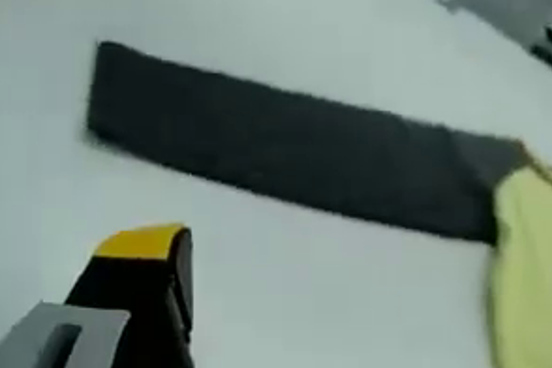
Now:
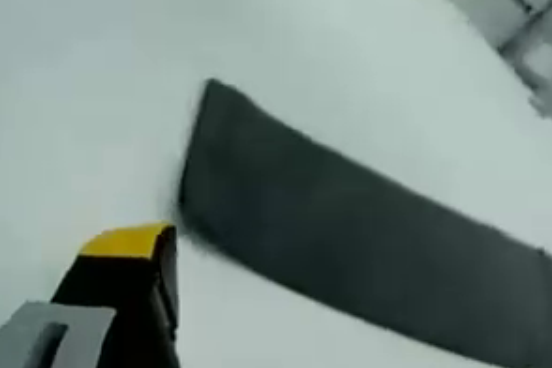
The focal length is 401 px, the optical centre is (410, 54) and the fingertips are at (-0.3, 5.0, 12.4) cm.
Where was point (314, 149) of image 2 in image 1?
[195, 73]
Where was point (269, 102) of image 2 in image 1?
[149, 46]
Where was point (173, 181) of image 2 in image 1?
[85, 115]
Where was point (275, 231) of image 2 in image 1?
[171, 136]
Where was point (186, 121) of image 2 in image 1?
[88, 74]
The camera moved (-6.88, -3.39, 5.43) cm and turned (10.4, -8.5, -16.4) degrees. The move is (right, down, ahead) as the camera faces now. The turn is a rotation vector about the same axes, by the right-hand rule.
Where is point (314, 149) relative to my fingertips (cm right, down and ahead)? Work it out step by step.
Match in image 1: (195, 73)
Lens distortion: too large to triangulate
Depth by eye ≈ 21.8 cm
Right of the camera ≈ -5.4 cm
Down from the camera ≈ 5.4 cm
From the fingertips = (right, down, depth) - fingertips = (-5.4, 5.4, 21.8) - (-0.3, 5.0, 12.4) = (-5.1, 0.4, 9.4) cm
Would closing now pinch that exact spot? no
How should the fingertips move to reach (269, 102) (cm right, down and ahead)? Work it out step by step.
Match in image 1: (149, 46)
Lens distortion: too large to triangulate
Depth by eye ≈ 21.8 cm
Right of the camera ≈ -8.1 cm
Down from the camera ≈ 2.7 cm
From the fingertips = (right, down, depth) - fingertips = (-8.1, 2.7, 21.8) - (-0.3, 5.0, 12.4) = (-7.8, -2.3, 9.4) cm
Would closing now pinch that exact spot? no
